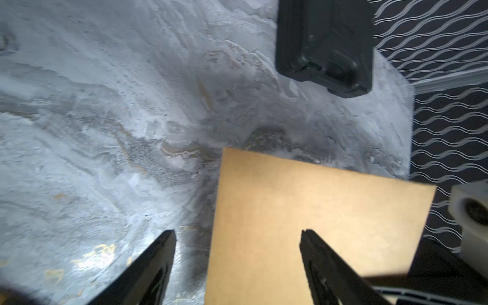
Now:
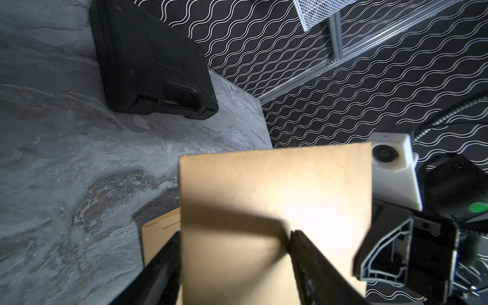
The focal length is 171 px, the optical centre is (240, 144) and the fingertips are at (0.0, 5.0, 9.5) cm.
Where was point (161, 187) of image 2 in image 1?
[293, 152]
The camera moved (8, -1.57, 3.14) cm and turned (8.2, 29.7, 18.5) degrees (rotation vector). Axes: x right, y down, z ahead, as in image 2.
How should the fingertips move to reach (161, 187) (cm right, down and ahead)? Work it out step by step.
Match in image 1: (293, 152)
Lens distortion: small
Without the rotation = (293, 152) rotated by (-8.2, -29.7, -18.5) degrees = (208, 174)
Disparity in x = 208 - 161 = 47 px
Pixels from centre = 208 - 240 = -32 px
Depth = (focal length × move right - pixels from centre × move ahead) / disparity = (171 × 8 - (-32) × 3.14) / 47 = (1368 - (-100.48)) / 47 = 1468.48 / 47 = 31.2 cm
Right of the camera ≈ -14.5 cm
Down from the camera ≈ 7.4 cm
From the fingertips = (right, down, depth) - fingertips = (-14.5, 7.4, 31.2) - (0.0, 5.0, 9.5) = (-14.5, 2.4, 21.7) cm
Between the fingers? no
